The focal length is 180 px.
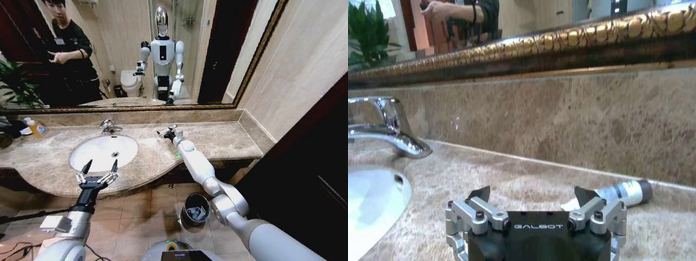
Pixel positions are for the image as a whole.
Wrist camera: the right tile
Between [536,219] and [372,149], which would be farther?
[372,149]

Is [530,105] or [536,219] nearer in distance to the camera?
[536,219]

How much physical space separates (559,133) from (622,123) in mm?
101

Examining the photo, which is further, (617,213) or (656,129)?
(656,129)

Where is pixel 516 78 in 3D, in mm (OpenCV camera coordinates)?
(-14, -82, 345)

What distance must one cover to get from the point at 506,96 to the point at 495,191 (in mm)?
147

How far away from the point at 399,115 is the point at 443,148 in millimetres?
122

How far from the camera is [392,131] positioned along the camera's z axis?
43.2 centimetres

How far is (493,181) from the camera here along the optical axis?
32.0 cm

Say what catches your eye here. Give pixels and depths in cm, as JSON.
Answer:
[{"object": "dark cap", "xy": [645, 191], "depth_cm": 22.4}]

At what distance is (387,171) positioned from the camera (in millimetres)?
471

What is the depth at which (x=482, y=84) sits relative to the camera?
388 millimetres

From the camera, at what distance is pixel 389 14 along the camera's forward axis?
4.060ft

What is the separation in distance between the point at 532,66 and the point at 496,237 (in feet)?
0.830

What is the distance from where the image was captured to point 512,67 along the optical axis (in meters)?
0.339

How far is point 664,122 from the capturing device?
0.242 meters

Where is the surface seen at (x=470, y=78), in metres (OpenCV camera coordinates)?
(-0.121, -0.096, 0.404)

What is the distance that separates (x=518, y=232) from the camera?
0.379ft
